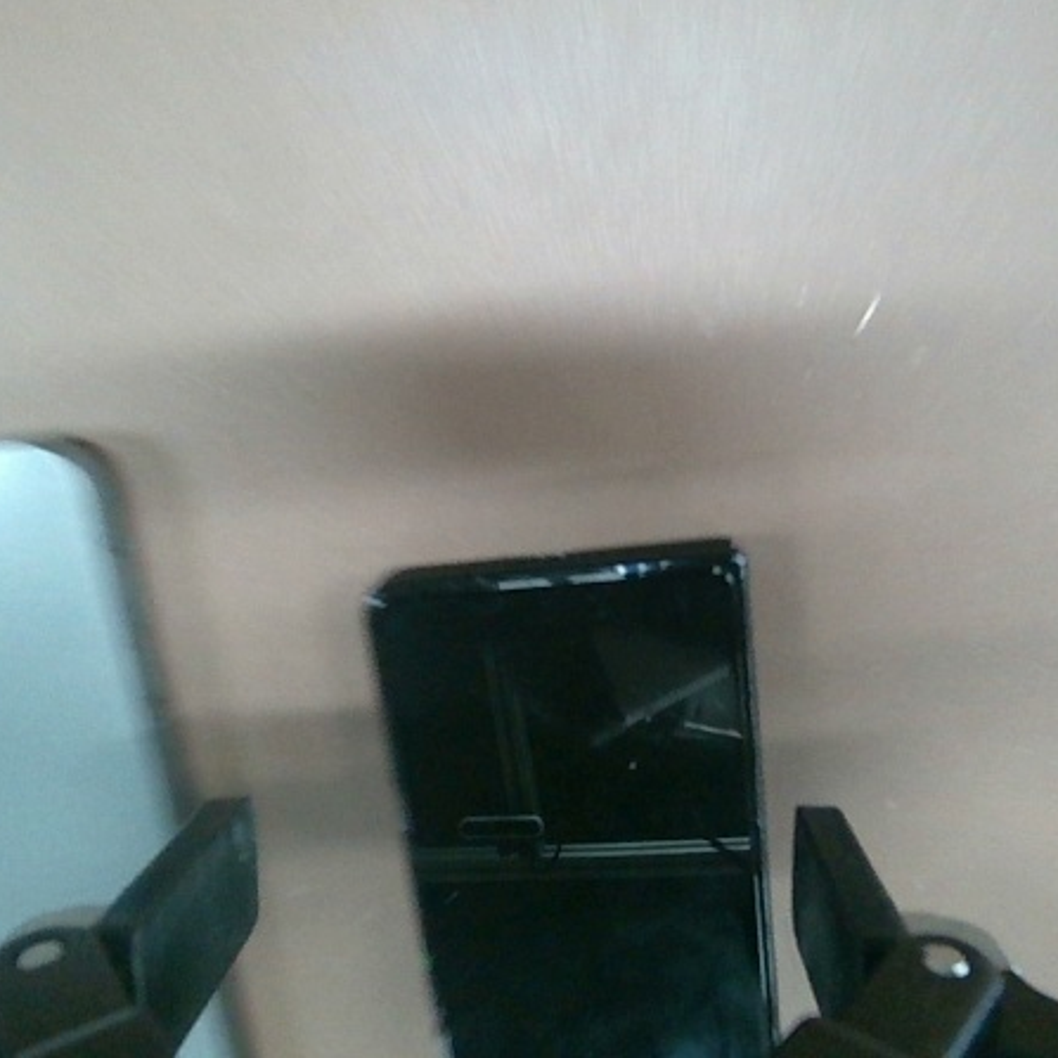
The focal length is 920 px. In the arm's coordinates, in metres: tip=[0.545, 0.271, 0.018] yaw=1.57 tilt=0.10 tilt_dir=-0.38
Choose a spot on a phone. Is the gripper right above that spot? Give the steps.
Phone: at (569, 786)
Where the gripper would land: (539, 799)
Error right in the picture ≈ 0.005 m
Error up in the picture ≈ 0.002 m
Picture right, in the arm's axes = (cos(yaw), sin(yaw)) = (cos(1.57), sin(1.57)) = (0.001, 1.000)
Picture up, in the arm's axes = (-sin(yaw), cos(yaw)) = (-1.000, 0.001)
Move = error right × picture right + error up × picture up = 0.005 × (0.001, 1.000) + 0.002 × (-1.000, 0.001) = (-0.002, 0.005) m
Target = tip + move = (0.545, 0.271) + (-0.002, 0.005) = (0.543, 0.276) m
Length of the move = √((-0.002)² + 0.005²) = 0.005 m
Lined up (within 0.02 m)? 0.005 < 0.02, so yes
